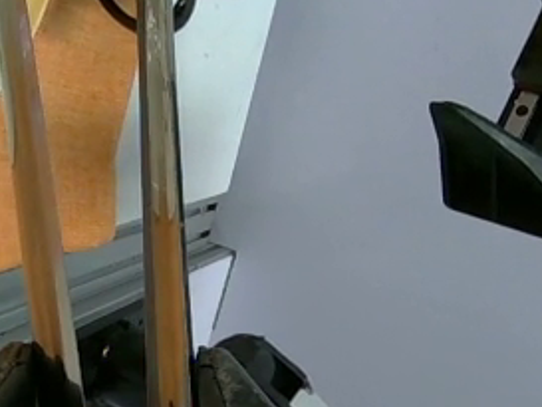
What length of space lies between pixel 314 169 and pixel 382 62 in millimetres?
123

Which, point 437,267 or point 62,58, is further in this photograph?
point 437,267

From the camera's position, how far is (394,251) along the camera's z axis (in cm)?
82.0

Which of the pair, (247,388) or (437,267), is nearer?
(247,388)

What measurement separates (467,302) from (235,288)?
24.0 centimetres

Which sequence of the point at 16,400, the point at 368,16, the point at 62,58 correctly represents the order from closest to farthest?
1. the point at 16,400
2. the point at 62,58
3. the point at 368,16

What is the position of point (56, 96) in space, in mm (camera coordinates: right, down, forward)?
(-116, -58, 417)

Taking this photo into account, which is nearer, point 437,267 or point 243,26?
point 243,26

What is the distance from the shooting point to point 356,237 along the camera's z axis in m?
0.828

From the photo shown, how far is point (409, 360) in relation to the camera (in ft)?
2.708

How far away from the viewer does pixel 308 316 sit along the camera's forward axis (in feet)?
2.785

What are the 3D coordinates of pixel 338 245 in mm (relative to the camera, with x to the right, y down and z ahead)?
(68, 45, 834)

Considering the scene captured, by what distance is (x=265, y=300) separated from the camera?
2.822ft

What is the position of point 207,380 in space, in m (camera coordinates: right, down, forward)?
(-0.010, 0.028, 0.123)

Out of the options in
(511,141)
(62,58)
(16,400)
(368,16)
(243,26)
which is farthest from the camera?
(368,16)

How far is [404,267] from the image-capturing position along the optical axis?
2.684 ft

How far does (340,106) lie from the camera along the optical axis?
2.686 feet

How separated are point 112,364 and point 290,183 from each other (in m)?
0.336

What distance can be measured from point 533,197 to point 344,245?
0.475 m

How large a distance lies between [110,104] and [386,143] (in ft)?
1.311

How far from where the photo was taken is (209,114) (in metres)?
0.679

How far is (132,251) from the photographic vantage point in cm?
60.7

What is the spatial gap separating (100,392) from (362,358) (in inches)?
13.90
